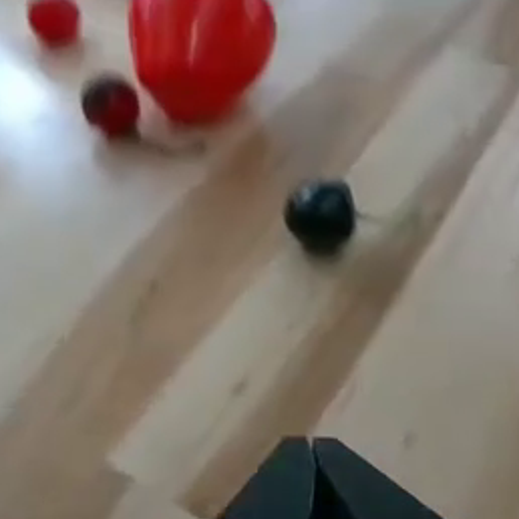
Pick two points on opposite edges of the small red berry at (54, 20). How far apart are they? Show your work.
Actual span ≈ 2.3 cm
Opposite edges: (29, 20), (79, 20)
Span in the image = 79 - 29 = 50 px
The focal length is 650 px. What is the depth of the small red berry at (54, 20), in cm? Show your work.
Distance = focal length * actual span / span in the image = 650 * 2.3 / 50 = 29.9 cm
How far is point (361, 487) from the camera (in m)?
0.085
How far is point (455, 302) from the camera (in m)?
0.218
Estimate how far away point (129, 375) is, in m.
0.192
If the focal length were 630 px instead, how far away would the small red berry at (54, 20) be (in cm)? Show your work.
Distance = focal length * actual span / span in the image = 630 * 2.3 / 50 = 29.0 cm
